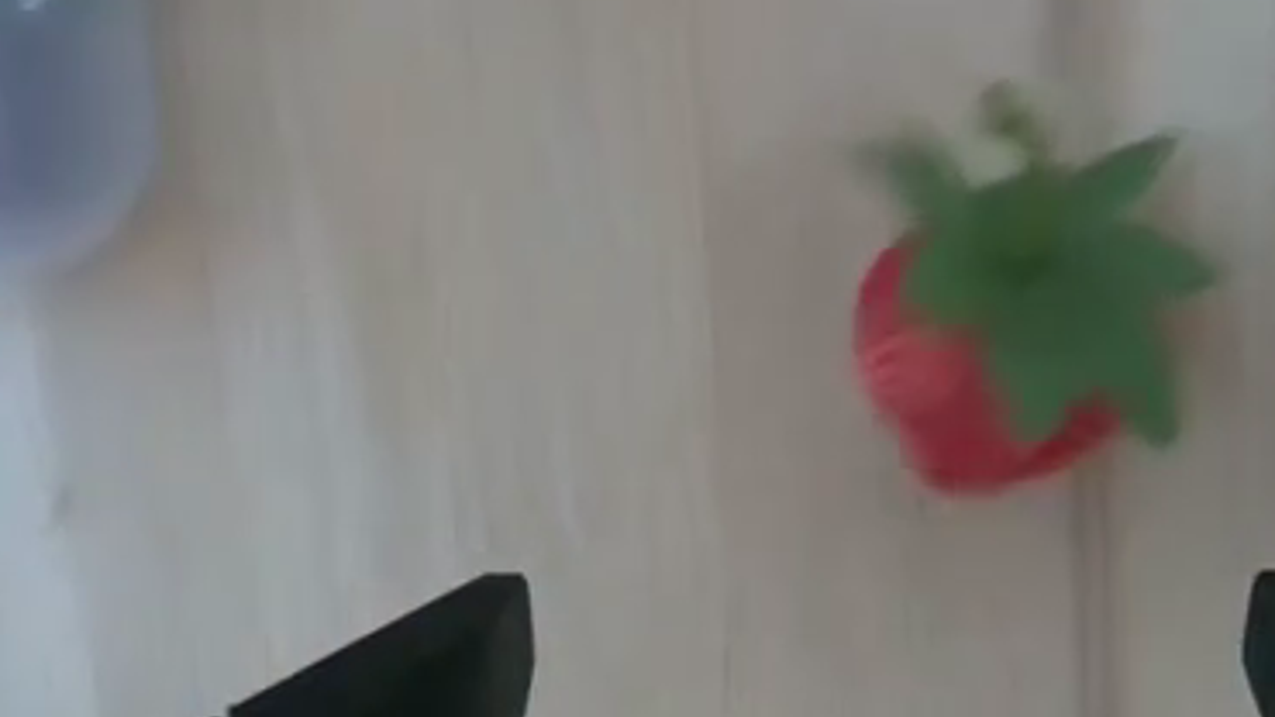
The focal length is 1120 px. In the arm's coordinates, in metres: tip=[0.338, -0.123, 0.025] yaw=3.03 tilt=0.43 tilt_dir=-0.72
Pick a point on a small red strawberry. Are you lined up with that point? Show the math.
Small red strawberry: pixel (1014, 363)
Going straight down, the gripper lands at: (976, 560)
Gap right in the image ≈ 0.007 m
Gap up in the image ≈ 0.025 m
Image right, in the arm's axes = (cos(yaw), sin(yaw)) = (cos(3.03), sin(3.03)) = (-0.994, 0.111)
Image up, in the arm's axes = (-sin(yaw), cos(yaw)) = (-0.111, -0.994)
Move = gap right * image right + gap up * image up = 0.007 * (-0.994, 0.111) + 0.025 * (-0.111, -0.994) = (-0.010, -0.024) m
Target = tip + move = (0.338, -0.123) + (-0.010, -0.024) = (0.328, -0.147) m
Distance to move = sqrt((-0.010)^2 + (-0.024)^2) = 0.026 m
Lined up (within 0.02 m)? 0.026 >= 0.02, so no
